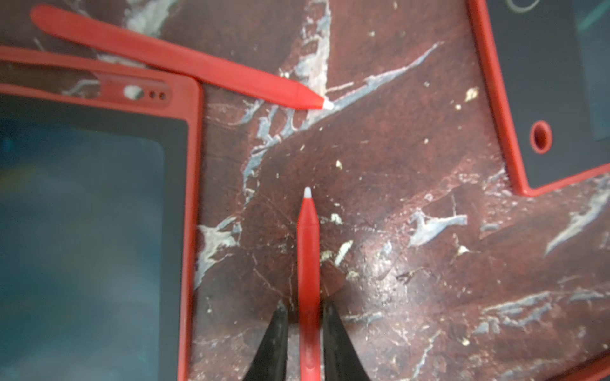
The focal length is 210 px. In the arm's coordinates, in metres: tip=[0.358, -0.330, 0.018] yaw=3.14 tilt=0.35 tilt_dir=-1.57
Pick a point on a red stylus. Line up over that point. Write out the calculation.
Red stylus: at (68, 25)
Where the gripper would land: (304, 310)
Offset right in the picture: about -0.087 m
Offset up in the picture: about 0.110 m
Picture right, in the arm's axes = (cos(yaw), sin(yaw)) = (cos(3.14), sin(3.14)) = (-1.000, 0.002)
Picture up, in the arm's axes = (-sin(yaw), cos(yaw)) = (-0.002, -1.000)
Move = offset right * picture right + offset up * picture up = -0.087 * (-1.000, 0.002) + 0.110 * (-0.002, -1.000) = (0.087, -0.110) m
New position = tip + move = (0.358, -0.330) + (0.087, -0.110) = (0.445, -0.440) m
Length of the move = sqrt(0.087^2 + (-0.110)^2) = 0.140 m
Lined up to begin with (within 0.02 m)? 0.140 >= 0.02, so no
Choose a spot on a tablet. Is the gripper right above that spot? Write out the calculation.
Tablet: at (100, 159)
Where the gripper would land: (304, 310)
Offset right in the picture: about -0.082 m
Offset up in the picture: about 0.063 m
Picture right, in the arm's axes = (cos(yaw), sin(yaw)) = (cos(3.14), sin(3.14)) = (-1.000, 0.002)
Picture up, in the arm's axes = (-sin(yaw), cos(yaw)) = (-0.002, -1.000)
Move = offset right * picture right + offset up * picture up = -0.082 * (-1.000, 0.002) + 0.063 * (-0.002, -1.000) = (0.082, -0.063) m
New position = tip + move = (0.358, -0.330) + (0.082, -0.063) = (0.440, -0.393) m
Length of the move = sqrt(0.082^2 + (-0.063)^2) = 0.103 m
Lined up (within 0.02 m)? 0.103 >= 0.02, so no
